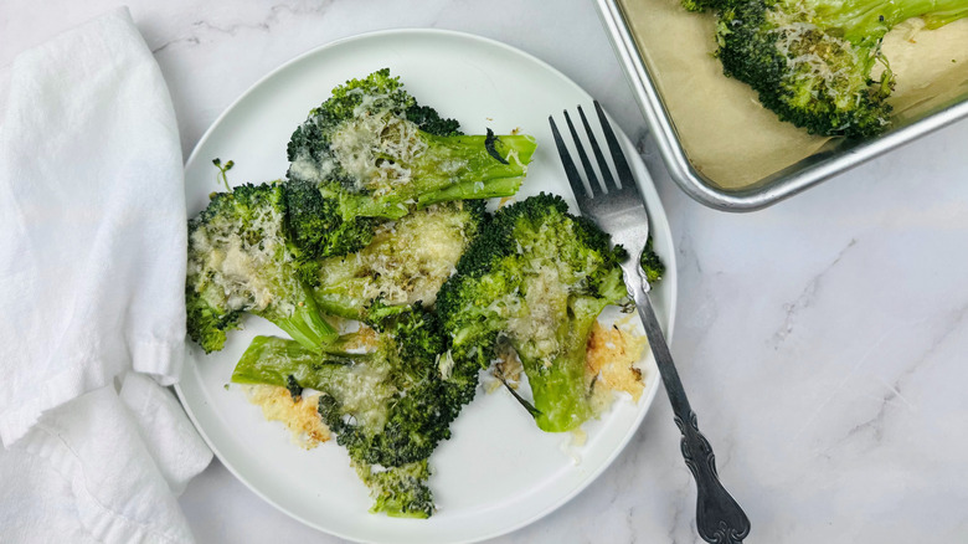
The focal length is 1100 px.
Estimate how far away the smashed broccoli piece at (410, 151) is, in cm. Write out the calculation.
Endpoints: (289, 144), (536, 144)
Real size ≈ 10.3 cm
Size in pixels = 536 - 289 = 247 px
Depth = focal length · real size / size in pixels = 1100 · 10.3 / 247 = 45.9 cm
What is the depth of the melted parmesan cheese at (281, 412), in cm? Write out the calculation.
Endpoints: (242, 385), (317, 446)
Real size ≈ 4.2 cm
Size in pixels = √((317 - 242)² + (446 - 385)²) = 97 px
Depth = focal length · real size / size in pixels = 1100 · 4.2 / 97 = 47.6 cm
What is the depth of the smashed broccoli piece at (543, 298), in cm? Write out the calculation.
Endpoints: (442, 289), (591, 413)
Real size ≈ 8.1 cm
Size in pixels = √((591 - 442)² + (413 - 289)²) = 194 px
Depth = focal length · real size / size in pixels = 1100 · 8.1 / 194 = 45.9 cm
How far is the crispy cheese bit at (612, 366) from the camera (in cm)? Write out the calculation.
Endpoints: (616, 325), (616, 391)
Real size ≈ 2.8 cm
Size in pixels = 391 - 325 = 66 px
Depth = focal length · real size / size in pixels = 1100 · 2.8 / 66 = 46.7 cm
